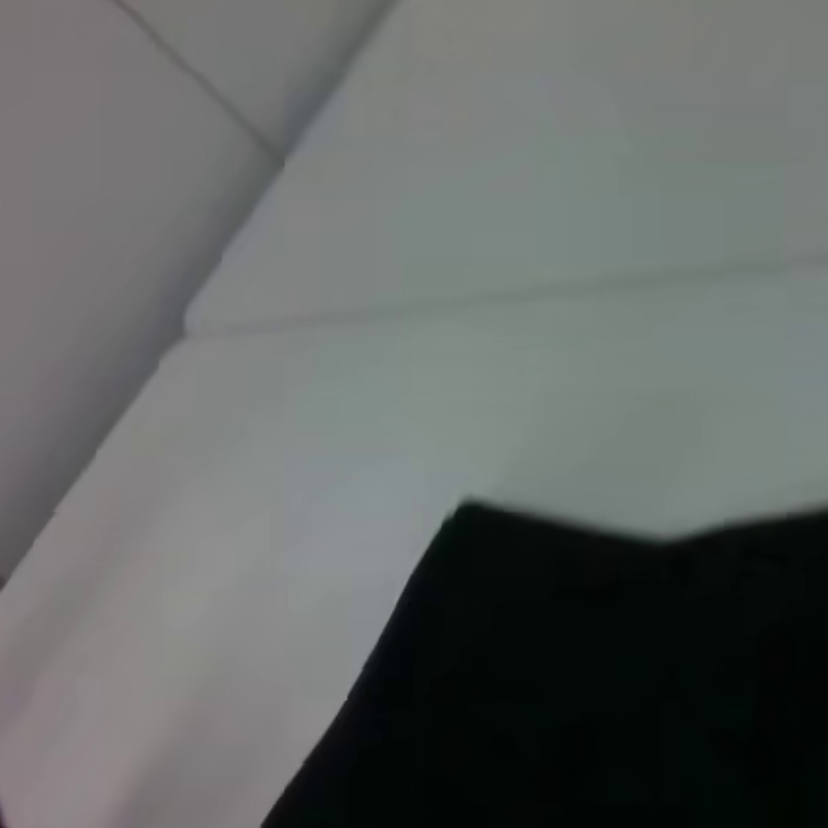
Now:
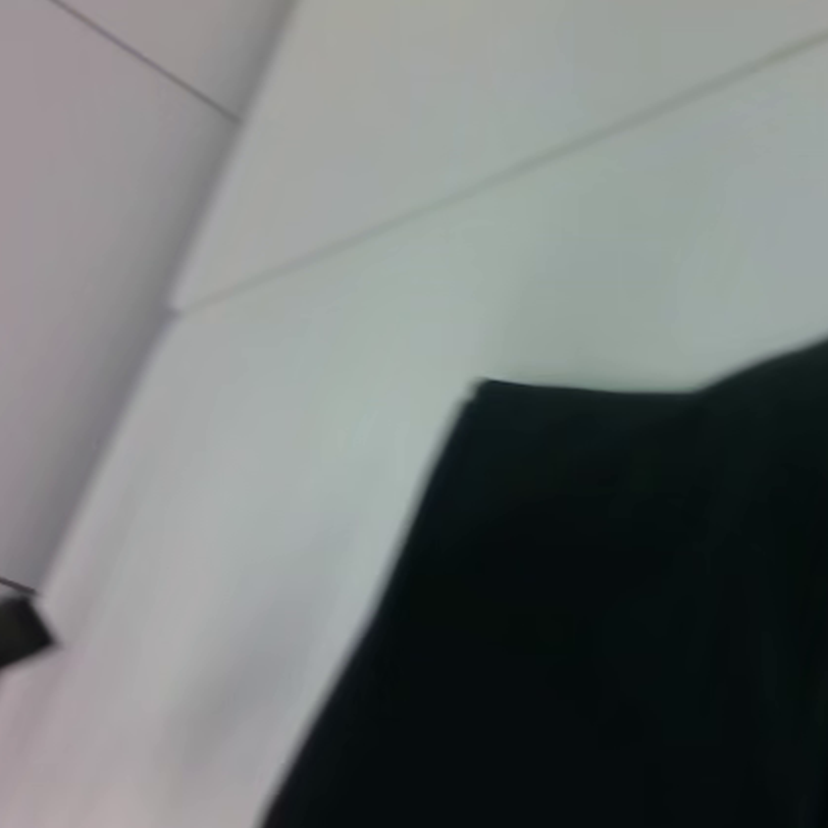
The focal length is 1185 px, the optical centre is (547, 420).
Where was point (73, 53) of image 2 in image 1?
[133, 64]
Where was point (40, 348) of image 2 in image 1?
[41, 342]
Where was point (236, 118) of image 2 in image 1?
[278, 158]
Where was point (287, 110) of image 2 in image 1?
[330, 162]
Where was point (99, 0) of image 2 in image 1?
[168, 18]
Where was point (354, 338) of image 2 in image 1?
[363, 413]
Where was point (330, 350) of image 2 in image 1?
[337, 418]
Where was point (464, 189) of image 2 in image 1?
[497, 294]
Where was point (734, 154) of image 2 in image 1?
[768, 338]
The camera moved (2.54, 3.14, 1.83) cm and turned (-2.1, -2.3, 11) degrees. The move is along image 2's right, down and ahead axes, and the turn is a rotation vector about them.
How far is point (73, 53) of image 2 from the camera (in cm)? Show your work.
In image 1: (133, 64)
Lens distortion: small
Corrected for the turn = (133, 64) rotated by (2.1, 2.3, -11) degrees = (118, 103)
Parallax in y = 103 - 53 = 50 px
Pixels from centre = 103 - 420 = -317 px
Depth = (focal length * move down - pixels from centre * move ahead) / parallax = (1185 * 3.14 - (-317) * 1.83) / 50 = (3720.9 - (-580.11)) / 50 = 4301.01 / 50 = 86.0 cm
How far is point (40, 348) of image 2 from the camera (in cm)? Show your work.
In image 1: (41, 342)
Lens distortion: small
Corrected for the turn = (41, 342) rotated by (2.1, 2.3, -11) degrees = (86, 392)
Parallax in x = 86 - 40 = 46 px
Pixels from centre = 86 - 547 = -461 px
Depth = (focal length * move right - pixels from centre * move ahead) / parallax = (1185 * 2.54 - (-461) * 1.83) / 46 = (3009.9 - (-843.63)) / 46 = 3853.53 / 46 = 83.8 cm
